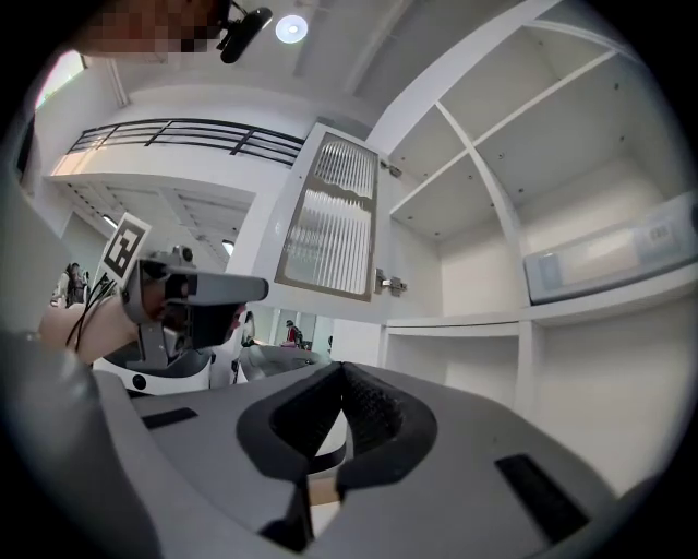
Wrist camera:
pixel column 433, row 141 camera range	18 in
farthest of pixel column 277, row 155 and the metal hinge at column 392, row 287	pixel column 277, row 155
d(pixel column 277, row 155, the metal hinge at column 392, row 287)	90 in
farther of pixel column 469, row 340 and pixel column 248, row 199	pixel column 248, row 199
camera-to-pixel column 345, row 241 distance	15 in
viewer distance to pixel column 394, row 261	17 in
